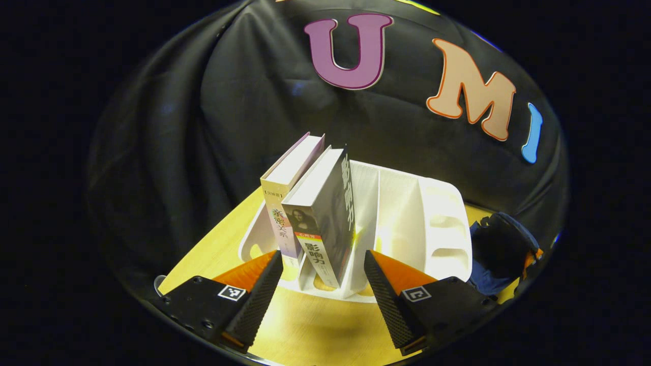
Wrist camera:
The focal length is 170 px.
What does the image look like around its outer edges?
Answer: Dark, with a rounded fisheye border
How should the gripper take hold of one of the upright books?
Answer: Pinch it firmly across its thickness
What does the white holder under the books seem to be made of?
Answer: It seems to be made of smooth, rigid plastic.
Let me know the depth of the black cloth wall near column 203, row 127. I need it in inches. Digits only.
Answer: 16.2
